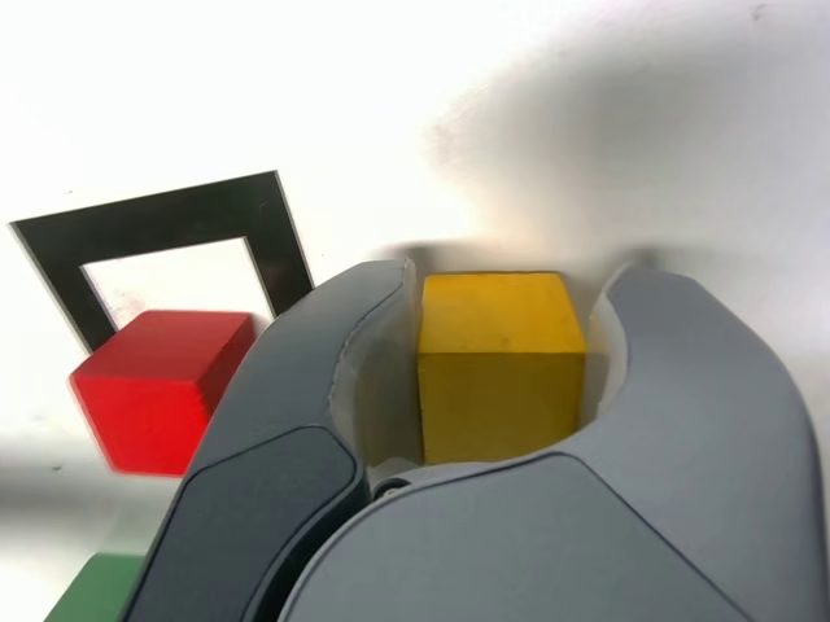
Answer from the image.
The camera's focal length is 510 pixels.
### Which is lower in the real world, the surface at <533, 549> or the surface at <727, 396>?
The surface at <727, 396>

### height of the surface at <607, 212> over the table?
0cm

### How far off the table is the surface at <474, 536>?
11cm

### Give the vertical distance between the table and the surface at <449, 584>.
11cm

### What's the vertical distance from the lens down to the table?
14cm

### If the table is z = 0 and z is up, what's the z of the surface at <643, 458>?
10cm

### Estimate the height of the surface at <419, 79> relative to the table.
0cm

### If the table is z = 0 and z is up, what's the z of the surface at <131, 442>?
4cm

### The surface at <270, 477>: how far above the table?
10cm

